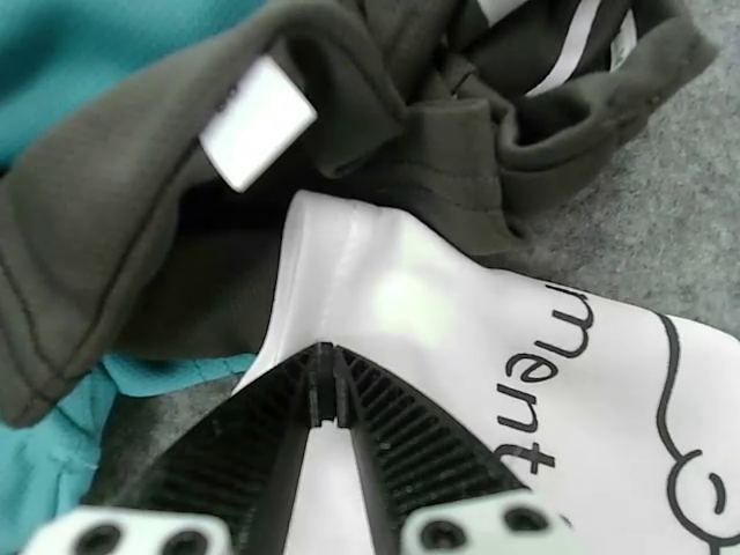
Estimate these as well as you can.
Not the length, the width: how wide is the white label near [268, 112]?
Answer: roughly 1.6 cm
Range to the white label near [268, 112]?
Answer: roughly 7.3 cm
